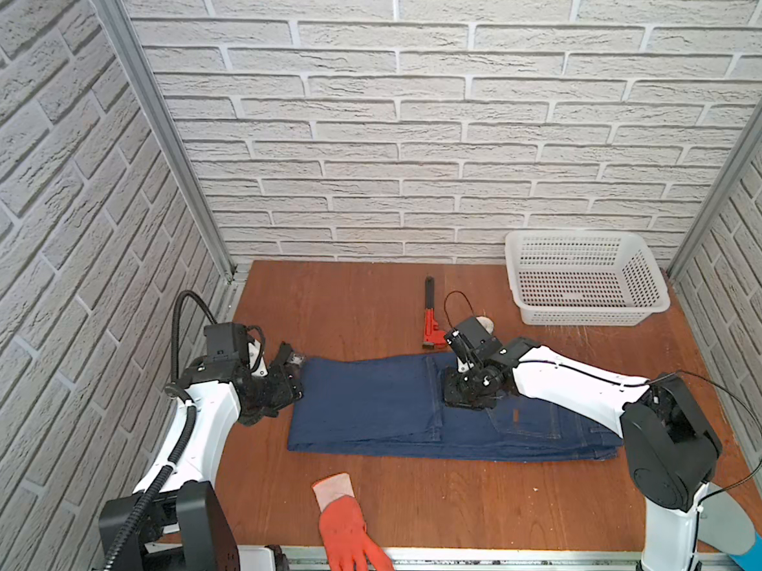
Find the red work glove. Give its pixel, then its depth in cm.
(353, 555), 78.3 cm
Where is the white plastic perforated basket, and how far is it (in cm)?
(607, 277), 124.1 cm
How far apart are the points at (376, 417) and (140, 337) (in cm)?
47.8
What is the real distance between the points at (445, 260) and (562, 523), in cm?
70.3
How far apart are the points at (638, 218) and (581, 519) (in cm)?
73.4
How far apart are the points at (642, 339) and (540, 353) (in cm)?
57.1
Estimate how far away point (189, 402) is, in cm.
53.1
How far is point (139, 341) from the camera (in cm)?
89.4
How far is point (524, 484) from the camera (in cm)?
88.5
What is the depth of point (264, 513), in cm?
84.4
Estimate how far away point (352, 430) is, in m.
0.933
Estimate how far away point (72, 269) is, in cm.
71.6
